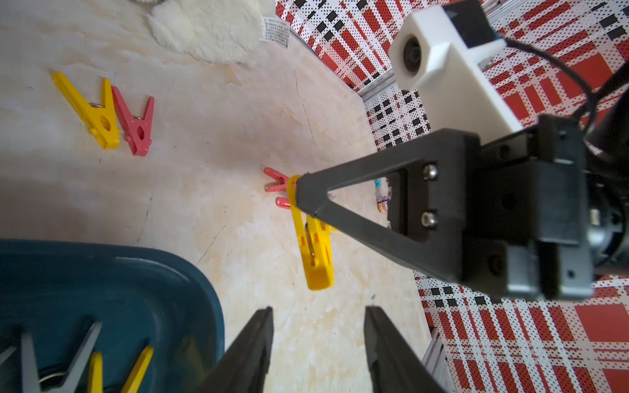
How far away along the pointing direction is the yellow clothespin @ (99, 115) from the gripper fingertips in m? Use a full sentence. -> Projected onto the approach axis, the distance from the fingertips to the yellow clothespin @ (99, 115) comes to 0.108 m.
For the next grasp on the yellow clothespin @ (99, 115), shift left or shift right? Use a full sentence. -> Measured against the claw, the yellow clothespin @ (99, 115) lies left.
To center the gripper's aim on the yellow clothespin @ (99, 115), which vertical direction in the camera picture? Use a full sentence. -> For the fingers to point right at the yellow clothespin @ (99, 115), the wrist-cam view says move up.
